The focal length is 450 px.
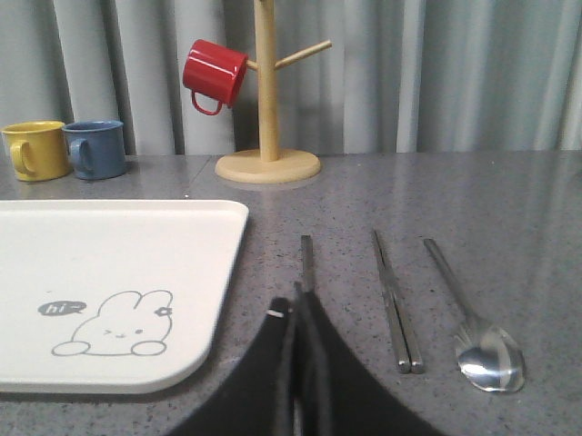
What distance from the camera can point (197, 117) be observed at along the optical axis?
698mm

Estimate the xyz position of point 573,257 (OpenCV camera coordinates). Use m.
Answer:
(0.235, 0.041, 0.372)

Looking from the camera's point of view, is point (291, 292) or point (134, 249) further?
point (134, 249)

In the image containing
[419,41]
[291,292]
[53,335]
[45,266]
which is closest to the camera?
[53,335]

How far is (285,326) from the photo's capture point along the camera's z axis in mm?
95

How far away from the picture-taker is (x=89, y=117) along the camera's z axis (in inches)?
27.48

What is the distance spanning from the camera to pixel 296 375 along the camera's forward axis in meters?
0.090

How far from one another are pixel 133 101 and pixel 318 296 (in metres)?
0.509

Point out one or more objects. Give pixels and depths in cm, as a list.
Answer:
- spoon (473, 322): 29.0 cm
- cream tray (119, 273): 35.4 cm

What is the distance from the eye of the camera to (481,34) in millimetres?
645

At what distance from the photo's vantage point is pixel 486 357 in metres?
0.258

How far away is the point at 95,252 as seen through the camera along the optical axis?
0.391m

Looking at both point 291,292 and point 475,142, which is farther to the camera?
point 475,142

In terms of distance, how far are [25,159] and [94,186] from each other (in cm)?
9.7

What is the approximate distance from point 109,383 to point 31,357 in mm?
72

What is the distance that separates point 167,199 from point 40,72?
345mm

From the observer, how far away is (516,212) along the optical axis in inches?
18.41

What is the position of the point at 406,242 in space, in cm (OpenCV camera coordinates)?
(10.7, 3.1, 40.3)
